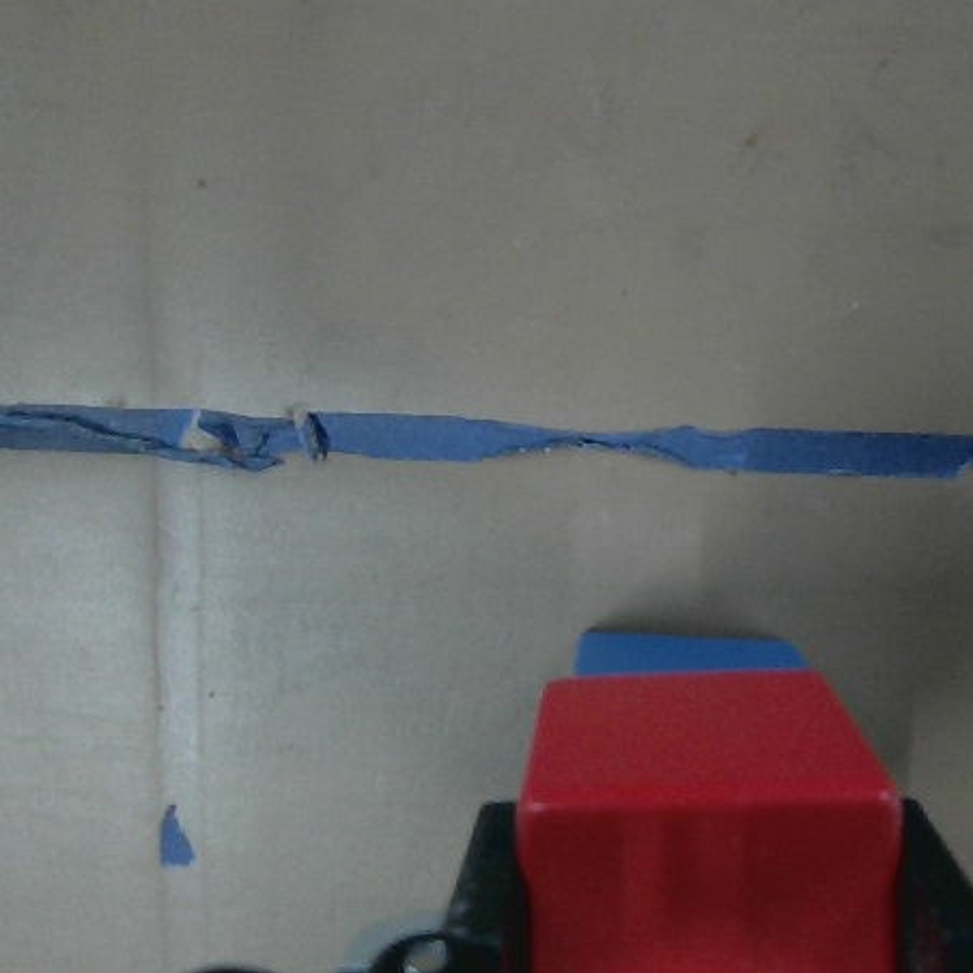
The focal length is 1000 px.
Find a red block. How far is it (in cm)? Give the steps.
Pixel: (713, 816)
Opposite edges: (519, 841), (898, 841)
Span in pixels = 898 - 519 = 379 px
Real span ≈ 4.9 cm
Depth = focal length · real span / span in pixels = 1000 · 4.9 / 379 = 12.9 cm
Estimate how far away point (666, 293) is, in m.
0.22
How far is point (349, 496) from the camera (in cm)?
22.4
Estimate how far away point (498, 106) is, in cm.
21.2
